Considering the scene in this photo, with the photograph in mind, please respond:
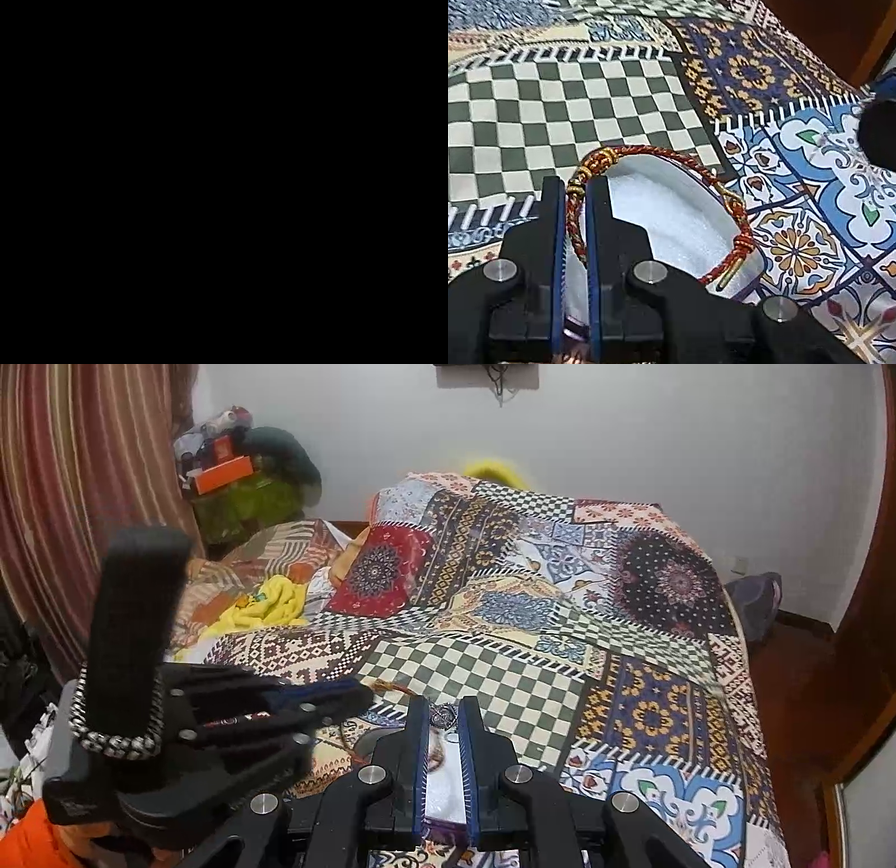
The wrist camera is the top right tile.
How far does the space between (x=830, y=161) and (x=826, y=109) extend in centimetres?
6.2

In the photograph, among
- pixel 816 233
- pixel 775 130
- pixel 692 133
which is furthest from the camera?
pixel 775 130

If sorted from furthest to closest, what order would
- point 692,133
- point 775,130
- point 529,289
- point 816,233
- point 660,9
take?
point 660,9, point 775,130, point 692,133, point 816,233, point 529,289

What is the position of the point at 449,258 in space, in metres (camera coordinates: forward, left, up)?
(0.179, 0.103, -0.042)

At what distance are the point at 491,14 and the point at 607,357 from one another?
339 millimetres

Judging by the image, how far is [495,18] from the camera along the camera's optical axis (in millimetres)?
319

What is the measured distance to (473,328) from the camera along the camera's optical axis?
2.61 inches

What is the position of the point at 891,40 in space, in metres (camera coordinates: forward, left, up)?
(1.103, -0.695, 0.376)

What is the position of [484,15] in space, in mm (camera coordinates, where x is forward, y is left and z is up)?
(321, 165, 146)

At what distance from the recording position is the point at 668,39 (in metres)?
0.311

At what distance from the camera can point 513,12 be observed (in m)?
0.326

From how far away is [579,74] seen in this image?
258 millimetres

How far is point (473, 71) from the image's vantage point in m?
0.227

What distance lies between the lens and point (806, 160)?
0.923 ft

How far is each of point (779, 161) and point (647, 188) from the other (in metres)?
0.107

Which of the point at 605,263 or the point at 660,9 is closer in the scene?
the point at 605,263

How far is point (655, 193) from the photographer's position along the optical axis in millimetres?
220

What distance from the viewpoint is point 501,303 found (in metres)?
0.077

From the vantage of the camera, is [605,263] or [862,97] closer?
[605,263]

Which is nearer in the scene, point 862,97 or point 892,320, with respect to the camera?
point 892,320

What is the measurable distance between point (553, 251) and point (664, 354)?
37mm

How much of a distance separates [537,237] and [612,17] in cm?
26.0

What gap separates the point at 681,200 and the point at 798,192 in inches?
3.57
